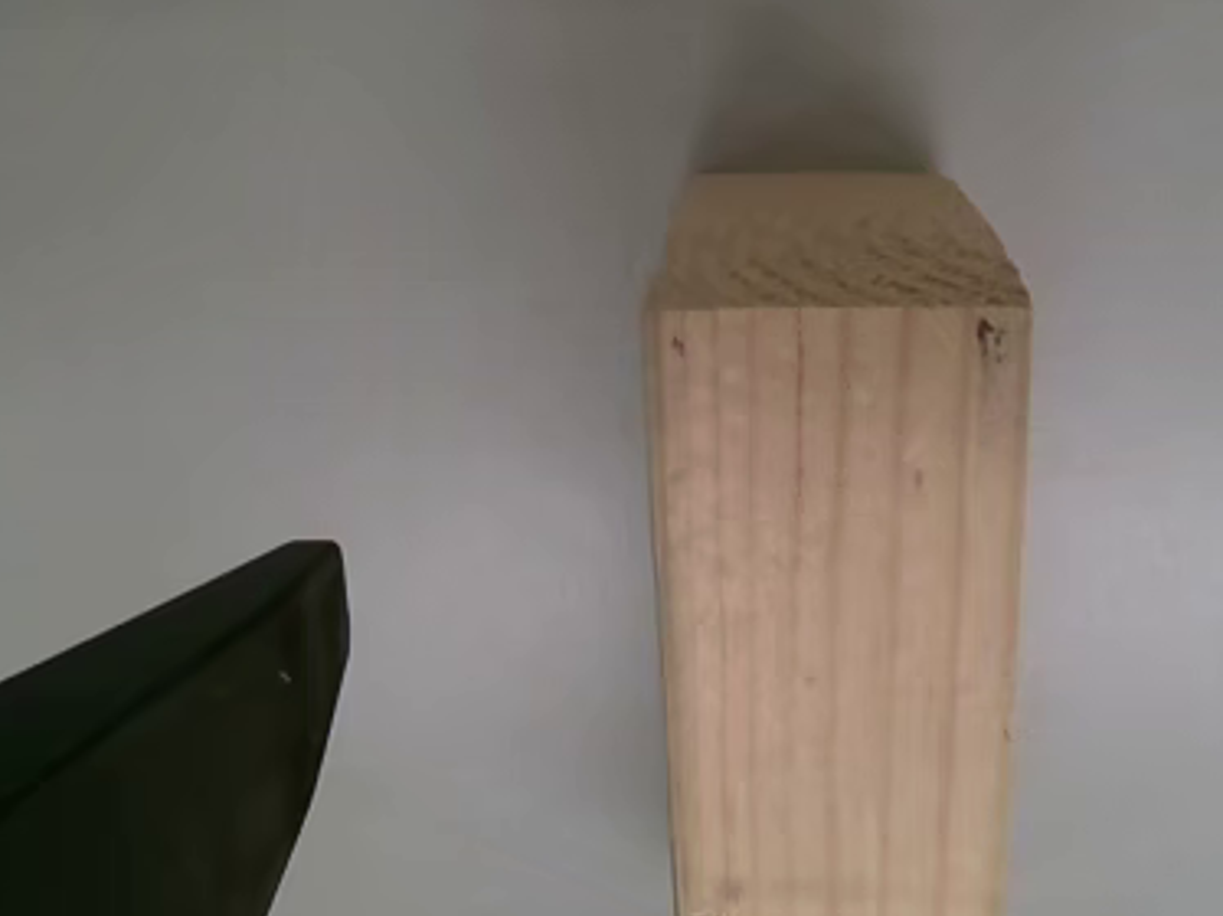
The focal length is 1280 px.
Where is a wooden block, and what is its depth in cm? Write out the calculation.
Position in the image: (838, 322)
Edge pixels: (665, 660), (1012, 660)
Apparent size = 1012 - 665 = 347 px
Actual size ≈ 3.5 cm
Depth = focal length × actual size / apparent size = 1280 × 3.5 / 347 = 12.9 cm
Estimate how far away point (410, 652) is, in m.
0.205
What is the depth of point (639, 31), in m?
0.169
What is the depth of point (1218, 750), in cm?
20.8
